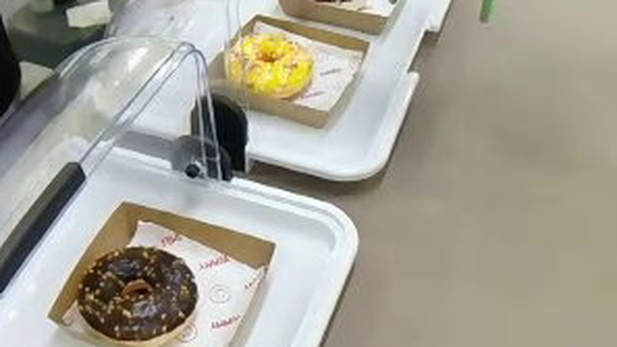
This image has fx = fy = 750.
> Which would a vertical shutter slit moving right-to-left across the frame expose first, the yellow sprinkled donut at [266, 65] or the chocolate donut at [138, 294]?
the yellow sprinkled donut
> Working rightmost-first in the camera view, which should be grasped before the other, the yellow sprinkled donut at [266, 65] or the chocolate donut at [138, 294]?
the yellow sprinkled donut
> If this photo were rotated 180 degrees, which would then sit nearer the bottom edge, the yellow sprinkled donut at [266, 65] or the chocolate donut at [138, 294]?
the yellow sprinkled donut
